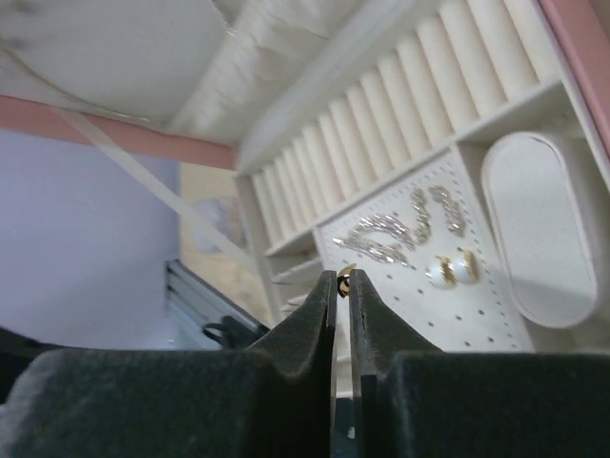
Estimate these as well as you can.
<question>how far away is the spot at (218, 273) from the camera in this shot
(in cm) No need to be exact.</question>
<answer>55 cm</answer>
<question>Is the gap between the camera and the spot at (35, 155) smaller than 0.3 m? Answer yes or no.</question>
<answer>No</answer>
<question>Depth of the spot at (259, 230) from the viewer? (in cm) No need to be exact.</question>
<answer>31 cm</answer>
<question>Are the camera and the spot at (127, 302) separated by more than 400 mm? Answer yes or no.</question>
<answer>Yes</answer>
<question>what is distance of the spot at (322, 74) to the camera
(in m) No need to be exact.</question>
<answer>0.23 m</answer>
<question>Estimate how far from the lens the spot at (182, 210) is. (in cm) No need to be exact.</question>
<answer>28 cm</answer>
